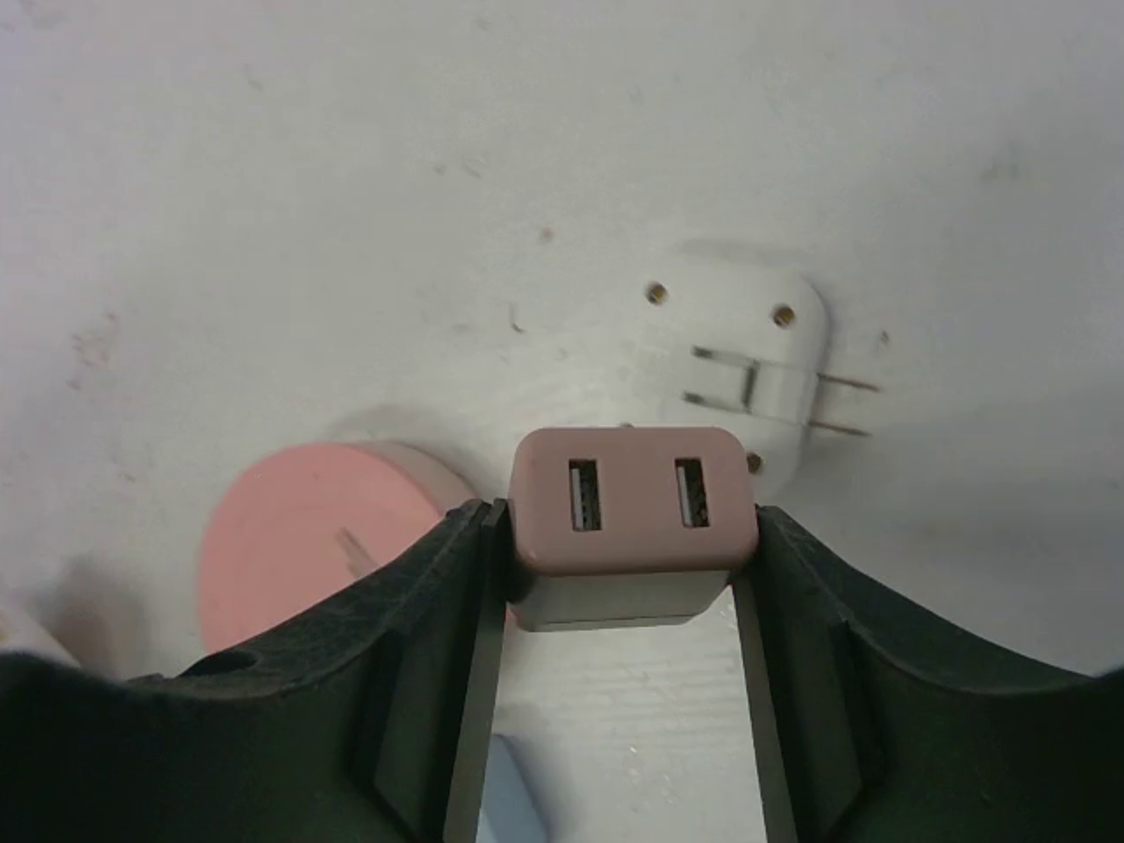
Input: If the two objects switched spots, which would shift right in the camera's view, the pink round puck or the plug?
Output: The pink round puck.
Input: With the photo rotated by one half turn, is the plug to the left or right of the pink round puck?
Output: Left.
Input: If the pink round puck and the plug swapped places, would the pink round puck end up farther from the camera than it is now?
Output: No.
